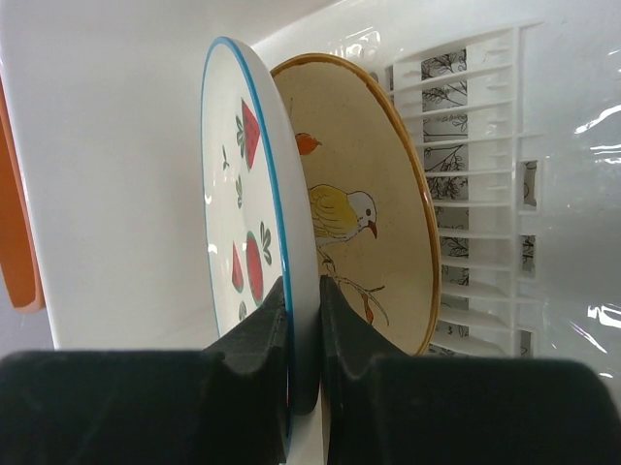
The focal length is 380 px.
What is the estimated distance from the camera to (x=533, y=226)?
166 mm

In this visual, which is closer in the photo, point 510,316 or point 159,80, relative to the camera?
point 510,316

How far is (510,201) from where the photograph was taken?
16.9 centimetres

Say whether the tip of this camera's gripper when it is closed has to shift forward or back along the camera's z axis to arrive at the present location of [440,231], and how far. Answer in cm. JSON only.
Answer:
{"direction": "forward", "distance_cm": 4.4}

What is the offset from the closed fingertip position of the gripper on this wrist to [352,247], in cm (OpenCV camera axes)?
(2.6, -1.3, 7.3)

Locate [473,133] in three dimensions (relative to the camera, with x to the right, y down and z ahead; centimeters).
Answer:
(7.6, -4.8, 17.6)

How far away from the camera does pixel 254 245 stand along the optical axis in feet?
0.64

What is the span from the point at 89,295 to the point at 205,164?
0.13 m

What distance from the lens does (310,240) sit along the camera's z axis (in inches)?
4.34

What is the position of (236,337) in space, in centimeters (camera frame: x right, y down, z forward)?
(-1.7, 2.3, 8.6)

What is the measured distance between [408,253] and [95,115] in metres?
0.24

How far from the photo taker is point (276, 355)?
77mm

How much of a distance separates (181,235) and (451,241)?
0.730ft

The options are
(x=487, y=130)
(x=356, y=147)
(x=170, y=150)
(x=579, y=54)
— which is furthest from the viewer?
(x=170, y=150)

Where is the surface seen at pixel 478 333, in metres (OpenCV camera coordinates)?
(0.085, 0.049, 0.192)

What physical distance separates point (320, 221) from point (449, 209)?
80mm

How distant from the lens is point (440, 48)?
7.15 inches

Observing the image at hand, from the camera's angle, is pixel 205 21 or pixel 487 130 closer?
pixel 487 130

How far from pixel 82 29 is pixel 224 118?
0.392 feet

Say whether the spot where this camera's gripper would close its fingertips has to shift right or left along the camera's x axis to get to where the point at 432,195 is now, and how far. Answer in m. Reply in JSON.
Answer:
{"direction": "right", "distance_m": 0.064}

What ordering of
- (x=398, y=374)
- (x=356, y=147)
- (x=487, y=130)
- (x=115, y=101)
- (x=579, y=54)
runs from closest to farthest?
1. (x=398, y=374)
2. (x=579, y=54)
3. (x=487, y=130)
4. (x=356, y=147)
5. (x=115, y=101)

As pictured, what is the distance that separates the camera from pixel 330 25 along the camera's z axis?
0.23 metres

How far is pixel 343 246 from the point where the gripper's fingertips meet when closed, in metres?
0.08

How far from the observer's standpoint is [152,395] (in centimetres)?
3.1

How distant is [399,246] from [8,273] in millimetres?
588

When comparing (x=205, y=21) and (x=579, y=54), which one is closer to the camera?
(x=579, y=54)

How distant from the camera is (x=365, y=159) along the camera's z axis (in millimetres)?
199
